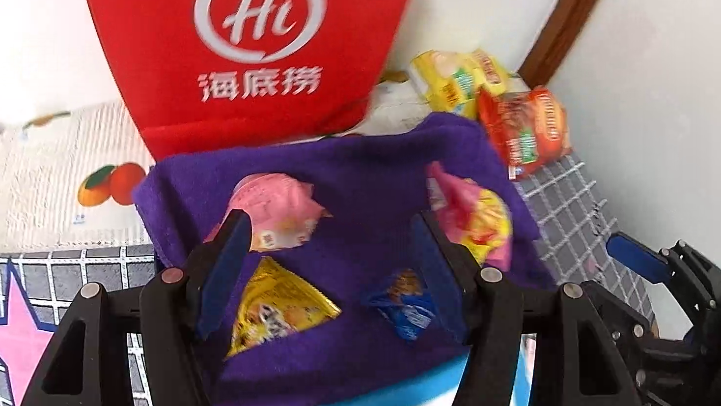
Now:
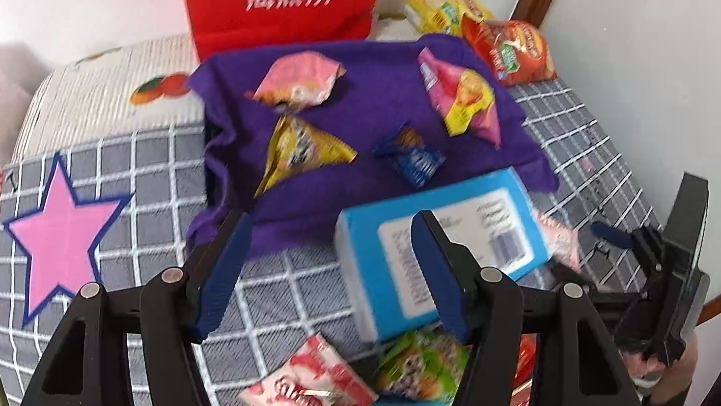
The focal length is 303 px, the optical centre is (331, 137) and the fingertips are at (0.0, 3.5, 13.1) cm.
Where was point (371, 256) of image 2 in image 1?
out of view
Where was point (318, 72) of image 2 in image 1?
[295, 205]
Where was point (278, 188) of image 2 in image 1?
[250, 352]
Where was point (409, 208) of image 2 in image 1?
out of view
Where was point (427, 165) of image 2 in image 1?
[422, 319]
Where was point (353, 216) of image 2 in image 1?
out of view
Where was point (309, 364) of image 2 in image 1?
out of view
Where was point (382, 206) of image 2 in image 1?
[364, 403]
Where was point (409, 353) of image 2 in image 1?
out of view
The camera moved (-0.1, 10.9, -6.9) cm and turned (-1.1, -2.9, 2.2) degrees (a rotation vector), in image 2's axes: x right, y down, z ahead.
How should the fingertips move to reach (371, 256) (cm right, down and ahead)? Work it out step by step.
Same point in image 1: out of view, so can't triangulate
Estimated depth ≈ 17.1 cm
Right of the camera ≈ 2.4 cm
Down from the camera ≈ 7.1 cm
Offset = (right, down, depth) - fingertips = (2.4, 7.1, 17.1) - (0.0, 3.5, 13.1) = (2.4, 3.6, 4.0) cm
Between the fingers? no
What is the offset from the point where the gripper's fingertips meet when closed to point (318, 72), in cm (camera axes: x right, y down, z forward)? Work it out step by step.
Same point in image 1: (295, 205)
Lens distortion: small
Corrected for the turn = (295, 205) rotated by (1.1, 2.9, -2.2) degrees = (313, 200)
Parallax in y = 200 - 72 = 128 px
Pixels from centre = 200 - 137 = 63 px
Depth = (focal length · move down - pixels from centre · move ahead) / parallax = (303 · 10.9 - 63 · (-6.9)) / 128 = (3302.7 - (-434.7)) / 128 = 3737.4 / 128 = 29.2 cm
Right of the camera = (x - centre x) · depth / focal length = (318 - 331) · 29.2 / 303 = -1.3 cm
Down from the camera = (y - centre y) · depth / focal length = (72 - 137) · 29.2 / 303 = -6.3 cm
Offset = (right, down, depth) - fingertips = (-1.3, -6.3, 29.2) - (0.0, 3.5, 13.1) = (-1.3, -9.8, 16.1) cm
Between the fingers? no
